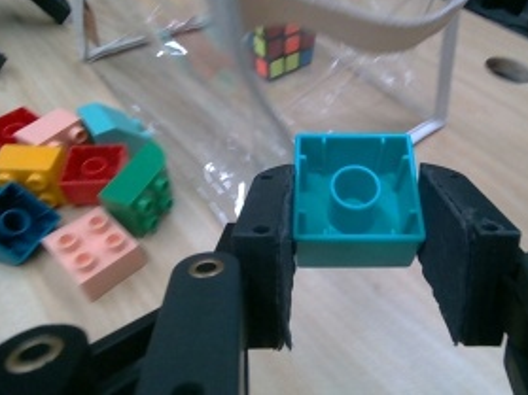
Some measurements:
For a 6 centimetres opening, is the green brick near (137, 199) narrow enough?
Yes

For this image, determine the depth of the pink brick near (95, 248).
I'd estimate 20.8 centimetres.

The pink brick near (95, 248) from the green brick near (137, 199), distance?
~3.1 centimetres

